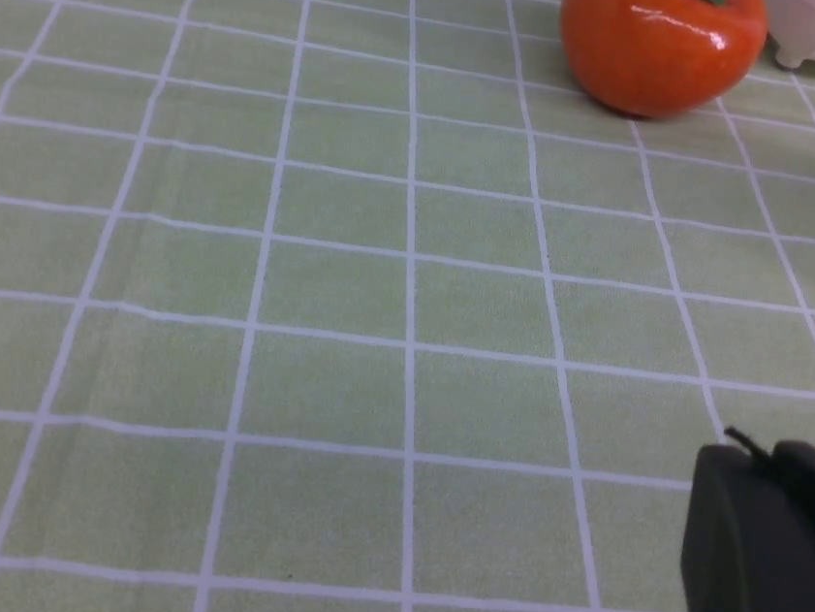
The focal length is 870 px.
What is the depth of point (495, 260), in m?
0.303
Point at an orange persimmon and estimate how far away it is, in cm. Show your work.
Position in the image: (661, 6)
Edge pixels: (562, 41), (764, 7)
Apparent size = √((764 − 562)² + (41 − 7)²) = 205 px
Actual size ≈ 8.4 cm
Distance from the camera = focal length × actual size / apparent size = 870 × 8.4 / 205 = 35.6 cm
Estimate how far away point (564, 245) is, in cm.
31.5
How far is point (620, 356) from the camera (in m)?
0.284
